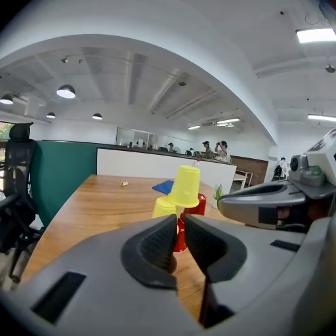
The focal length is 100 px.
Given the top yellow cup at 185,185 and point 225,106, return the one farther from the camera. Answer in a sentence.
Point 225,106 is the farther one.
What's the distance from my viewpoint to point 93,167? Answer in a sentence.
The depth is 0.68m.
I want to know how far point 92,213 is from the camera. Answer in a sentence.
It's 0.30m away.
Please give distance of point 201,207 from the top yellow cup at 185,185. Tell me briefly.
About 0.09m.
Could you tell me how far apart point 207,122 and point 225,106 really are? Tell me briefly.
~1.48m
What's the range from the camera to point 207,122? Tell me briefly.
Looks like 4.62m.
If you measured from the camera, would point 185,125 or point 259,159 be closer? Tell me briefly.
Closer: point 259,159
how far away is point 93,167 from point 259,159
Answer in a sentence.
My estimate is 5.23m.
